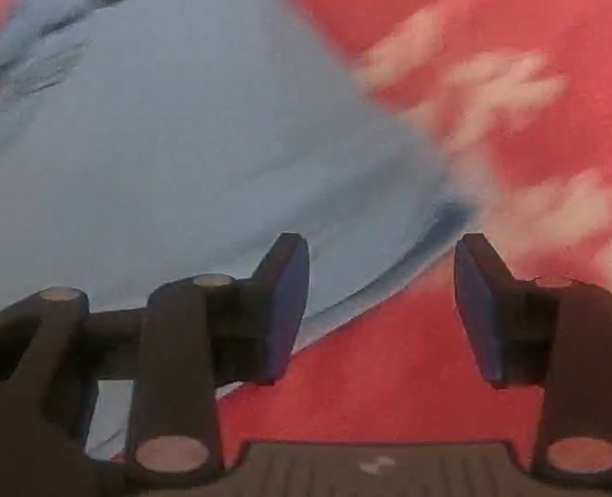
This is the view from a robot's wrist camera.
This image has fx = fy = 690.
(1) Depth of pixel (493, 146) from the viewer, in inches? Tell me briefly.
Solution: The camera sees pixel (493, 146) at a depth of 8.2 inches.
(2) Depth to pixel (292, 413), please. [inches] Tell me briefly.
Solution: The distance from the camera to pixel (292, 413) is 8.3 inches.
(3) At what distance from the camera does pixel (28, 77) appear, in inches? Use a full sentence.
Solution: From the look of it, pixel (28, 77) is 18.6 inches from the camera.
